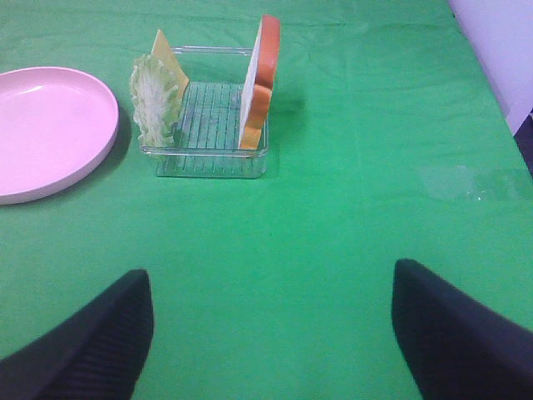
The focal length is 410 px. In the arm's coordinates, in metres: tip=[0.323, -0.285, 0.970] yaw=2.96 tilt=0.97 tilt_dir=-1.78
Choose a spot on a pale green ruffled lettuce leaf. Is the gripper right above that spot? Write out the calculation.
Pale green ruffled lettuce leaf: pixel (156, 95)
Spot straight below the gripper: below the image
Offset right in the image ≈ -0.107 m
Offset up in the image ≈ 0.298 m
Image right, in the arm's axes = (cos(yaw), sin(yaw)) = (cos(2.96), sin(2.96)) = (-0.984, 0.181)
Image up, in the arm's axes = (-sin(yaw), cos(yaw)) = (-0.181, -0.984)
Move = offset right × image right + offset up × image up = -0.107 × (-0.984, 0.181) + 0.298 × (-0.181, -0.984) = (0.051, -0.313) m
Goal = tip + move = (0.323, -0.285) + (0.051, -0.313) = (0.374, -0.598) m
Length of the move = √(0.051² + (-0.313)²) = 0.317 m
Lined up (within 0.02 m)? 0.317 ≥ 0.02, so no
